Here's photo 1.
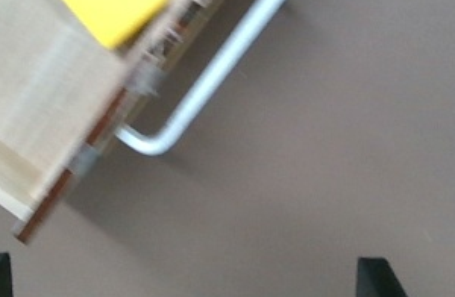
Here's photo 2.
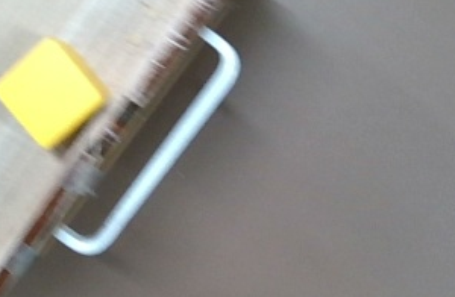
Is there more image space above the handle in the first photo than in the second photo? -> no
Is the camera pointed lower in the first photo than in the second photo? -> yes
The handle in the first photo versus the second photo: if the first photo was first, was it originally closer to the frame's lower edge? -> no
